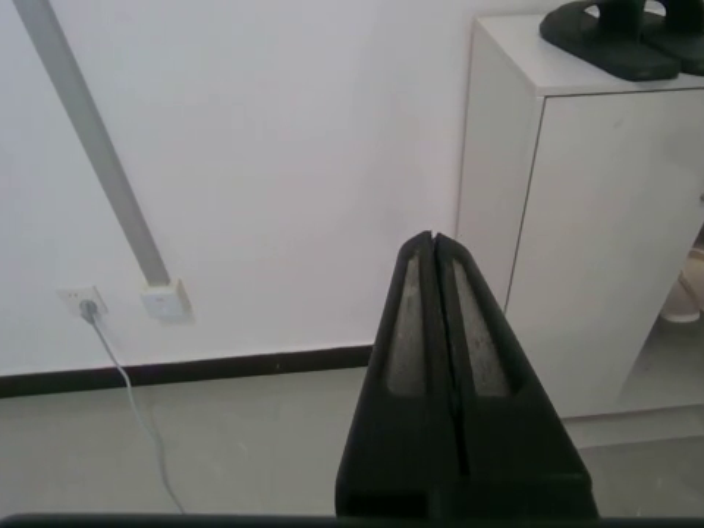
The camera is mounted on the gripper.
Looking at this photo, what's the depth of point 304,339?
1013 millimetres
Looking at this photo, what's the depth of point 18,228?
812 millimetres
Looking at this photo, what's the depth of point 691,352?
886 millimetres
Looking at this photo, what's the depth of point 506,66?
501 millimetres
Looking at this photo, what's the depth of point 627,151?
456 millimetres
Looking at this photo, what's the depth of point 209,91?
680 millimetres
